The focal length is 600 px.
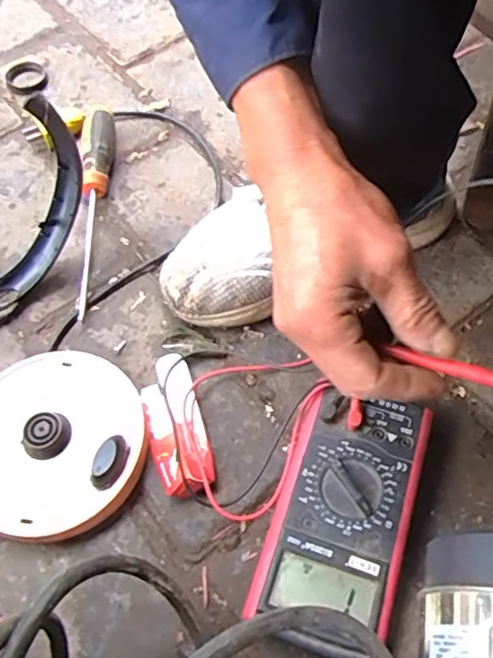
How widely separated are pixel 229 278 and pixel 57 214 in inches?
6.74

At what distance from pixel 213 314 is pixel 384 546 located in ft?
0.723

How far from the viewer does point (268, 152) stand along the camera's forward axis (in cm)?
31.1

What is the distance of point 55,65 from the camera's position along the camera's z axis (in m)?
0.714

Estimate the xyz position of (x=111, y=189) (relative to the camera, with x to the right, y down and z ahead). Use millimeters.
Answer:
(-137, -141, 609)

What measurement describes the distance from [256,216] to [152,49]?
1.194 ft

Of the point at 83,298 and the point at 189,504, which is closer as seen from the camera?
the point at 189,504

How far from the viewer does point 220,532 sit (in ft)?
1.421

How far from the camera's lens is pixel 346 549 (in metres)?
0.394

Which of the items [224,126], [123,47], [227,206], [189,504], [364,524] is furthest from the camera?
[123,47]

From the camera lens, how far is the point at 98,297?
54.2cm

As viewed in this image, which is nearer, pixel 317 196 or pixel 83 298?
pixel 317 196

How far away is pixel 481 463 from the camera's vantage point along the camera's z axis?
17.85 inches

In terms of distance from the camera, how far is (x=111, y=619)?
40.9 cm

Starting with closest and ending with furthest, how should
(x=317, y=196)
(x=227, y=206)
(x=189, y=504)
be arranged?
(x=317, y=196) < (x=189, y=504) < (x=227, y=206)

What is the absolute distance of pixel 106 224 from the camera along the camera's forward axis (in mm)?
588

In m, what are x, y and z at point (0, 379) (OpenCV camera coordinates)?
(-0.201, 0.041, 0.490)

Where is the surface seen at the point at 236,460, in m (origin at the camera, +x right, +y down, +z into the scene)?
(-0.008, 0.101, 0.459)

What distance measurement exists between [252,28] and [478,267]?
1.083ft

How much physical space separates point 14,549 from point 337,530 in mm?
233

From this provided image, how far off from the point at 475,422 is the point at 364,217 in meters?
0.249

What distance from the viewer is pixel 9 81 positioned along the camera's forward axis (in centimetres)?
70.4
